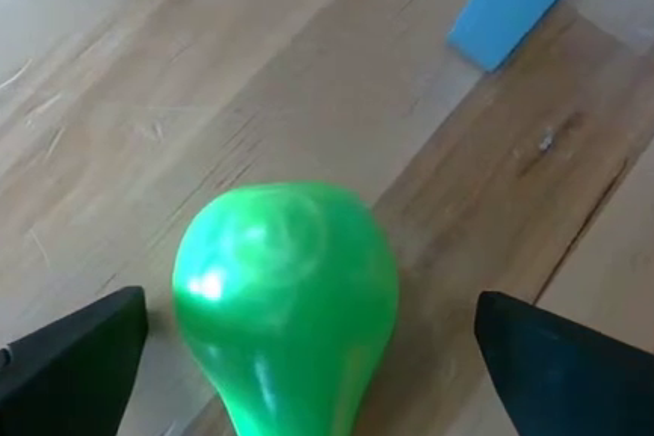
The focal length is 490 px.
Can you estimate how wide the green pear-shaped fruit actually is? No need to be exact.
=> Approx. 2 inches
